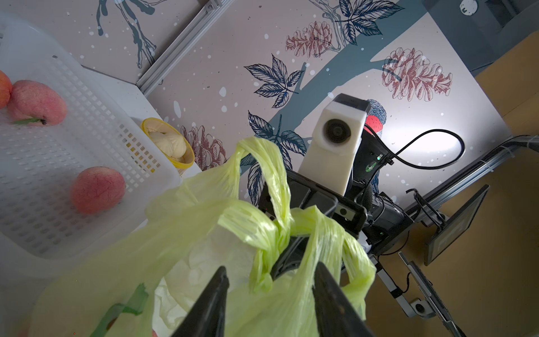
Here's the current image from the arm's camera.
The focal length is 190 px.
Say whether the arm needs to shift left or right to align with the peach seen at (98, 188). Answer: Looks like left.
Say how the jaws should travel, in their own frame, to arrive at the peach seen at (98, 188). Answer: Move 25.5 cm to the left, 7.0 cm down and 17.6 cm forward.
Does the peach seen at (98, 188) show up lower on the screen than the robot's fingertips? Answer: No.
